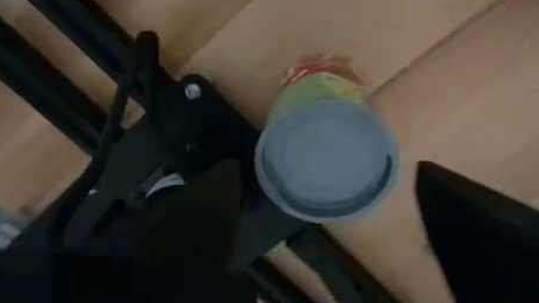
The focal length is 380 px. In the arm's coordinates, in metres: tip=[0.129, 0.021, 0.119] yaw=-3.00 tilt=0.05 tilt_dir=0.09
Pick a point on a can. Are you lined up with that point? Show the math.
Can: pixel (326, 159)
Going straight down, the gripper lands at: (329, 110)
Error right in the picture ≈ -0.001 m
Error up in the picture ≈ -0.026 m
Picture right, in the arm's axes = (cos(yaw), sin(yaw)) = (cos(-3.00), sin(-3.00)) = (-0.990, -0.141)
Picture up, in the arm's axes = (-sin(yaw), cos(yaw)) = (0.141, -0.990)
Move = error right × picture right + error up × picture up = -0.001 × (-0.990, -0.141) + (-0.026) × (0.141, -0.990) = (-0.003, 0.026) m
New position = tip + move = (0.129, 0.021) + (-0.003, 0.026) = (0.126, 0.047) m
Length of the move = √((-0.003)² + 0.026²) = 0.026 m
Lined up (within 0.02 m)? 0.026 ≥ 0.02, so no
